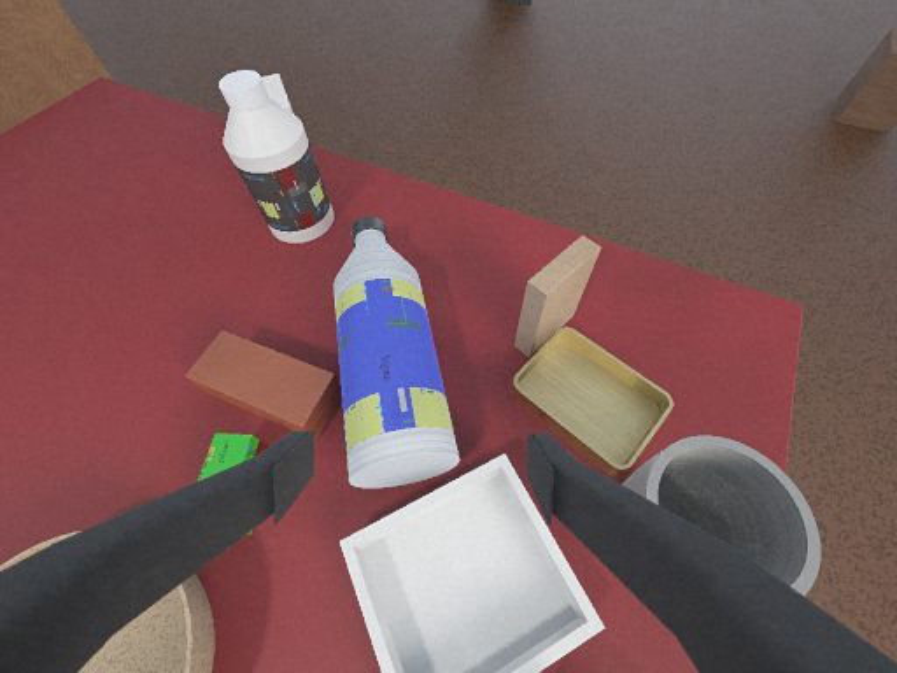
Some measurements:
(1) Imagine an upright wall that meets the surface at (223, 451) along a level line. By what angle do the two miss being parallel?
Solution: Around 90°.
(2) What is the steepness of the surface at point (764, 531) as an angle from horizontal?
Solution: Around 88°.
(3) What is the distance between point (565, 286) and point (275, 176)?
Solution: Around 9.7 inches.
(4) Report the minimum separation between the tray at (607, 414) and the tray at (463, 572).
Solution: Around 1.7 inches.
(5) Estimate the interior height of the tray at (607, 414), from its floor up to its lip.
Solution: Around 0.7 inches.
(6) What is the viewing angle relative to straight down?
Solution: Around 31°.
